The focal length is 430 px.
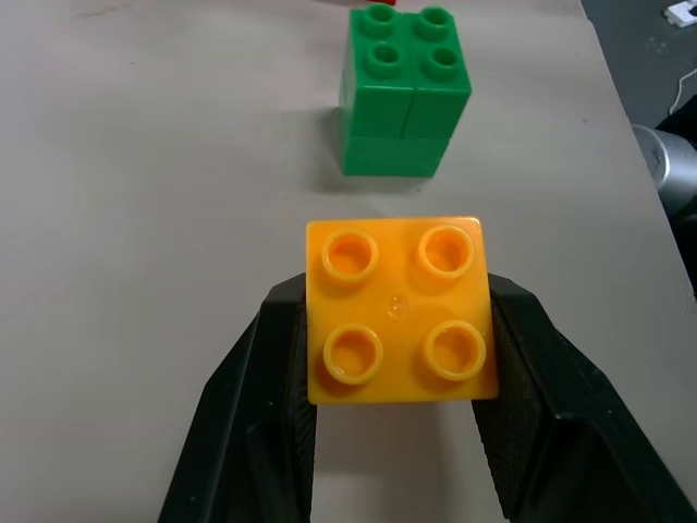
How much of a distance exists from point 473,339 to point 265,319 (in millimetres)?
36

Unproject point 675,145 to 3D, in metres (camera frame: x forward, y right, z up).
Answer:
(0.309, 0.238, 0.085)

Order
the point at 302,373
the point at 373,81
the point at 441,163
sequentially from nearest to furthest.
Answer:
1. the point at 302,373
2. the point at 373,81
3. the point at 441,163

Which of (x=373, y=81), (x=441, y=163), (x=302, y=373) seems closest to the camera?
(x=302, y=373)

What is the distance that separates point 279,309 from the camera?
0.078 metres

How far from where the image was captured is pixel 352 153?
0.128 metres

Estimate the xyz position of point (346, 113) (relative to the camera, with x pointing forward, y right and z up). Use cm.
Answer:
(12.6, -0.1, 4.4)

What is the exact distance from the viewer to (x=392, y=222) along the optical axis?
0.269 ft

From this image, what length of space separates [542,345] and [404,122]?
0.075 meters

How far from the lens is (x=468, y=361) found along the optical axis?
7.4cm

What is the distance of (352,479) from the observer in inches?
3.39

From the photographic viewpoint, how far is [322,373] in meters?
0.076

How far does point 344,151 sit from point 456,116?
0.034 meters

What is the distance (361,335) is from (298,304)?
0.013 m

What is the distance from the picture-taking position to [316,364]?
7.6 cm

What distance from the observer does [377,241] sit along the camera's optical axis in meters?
0.081

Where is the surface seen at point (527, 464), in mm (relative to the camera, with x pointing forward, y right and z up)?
(64, 27, -31)

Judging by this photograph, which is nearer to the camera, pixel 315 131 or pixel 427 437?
pixel 427 437

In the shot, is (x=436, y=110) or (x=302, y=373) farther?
(x=436, y=110)

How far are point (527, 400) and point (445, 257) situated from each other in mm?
30

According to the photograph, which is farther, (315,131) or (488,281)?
(315,131)

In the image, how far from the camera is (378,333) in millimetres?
76

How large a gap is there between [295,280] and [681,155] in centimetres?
33.9
